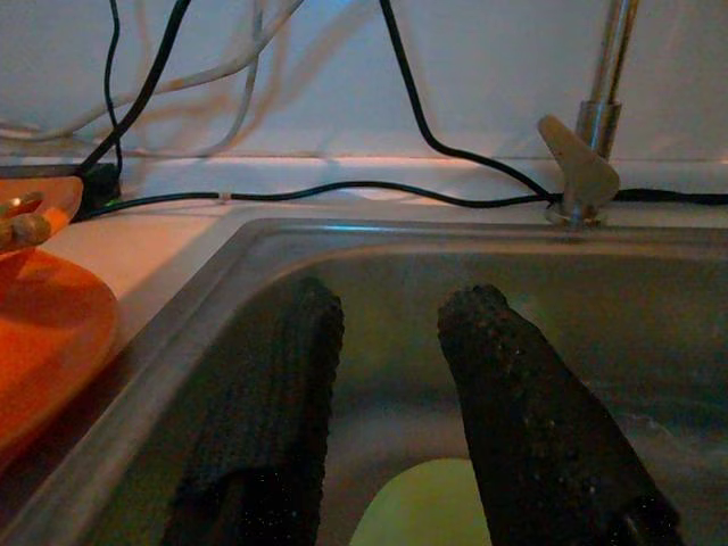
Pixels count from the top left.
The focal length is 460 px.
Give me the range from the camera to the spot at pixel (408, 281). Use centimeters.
33 cm
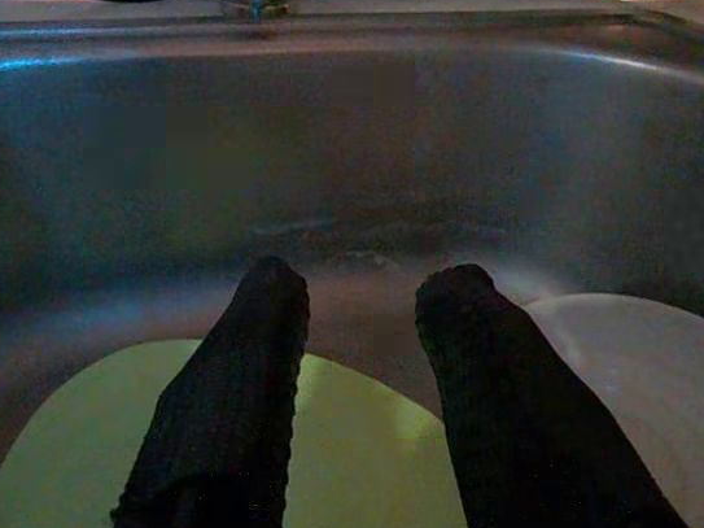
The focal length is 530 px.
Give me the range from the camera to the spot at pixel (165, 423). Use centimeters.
6 cm
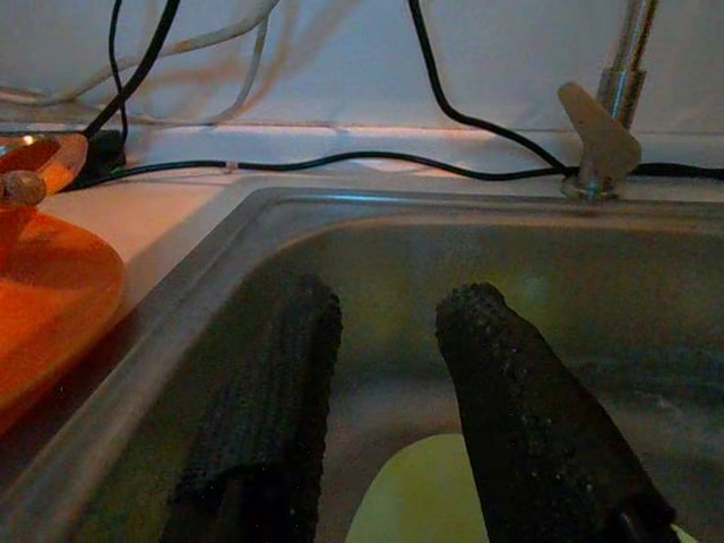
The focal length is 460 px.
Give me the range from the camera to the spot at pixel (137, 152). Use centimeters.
41 cm
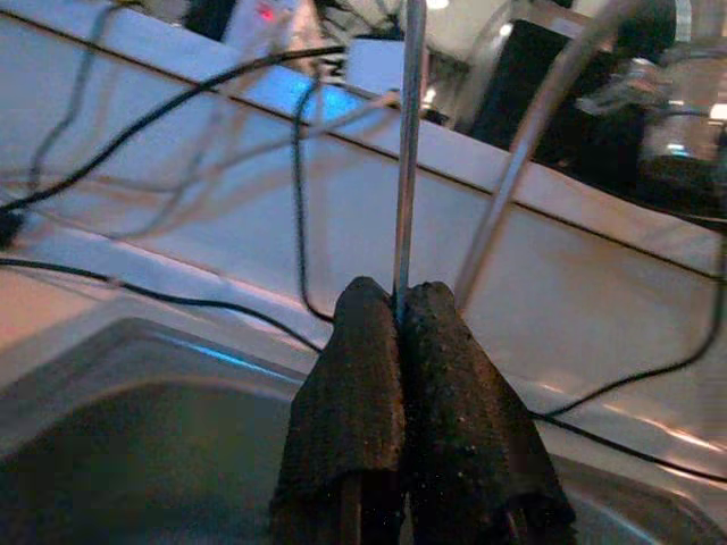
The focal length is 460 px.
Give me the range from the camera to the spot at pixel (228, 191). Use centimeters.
41 cm
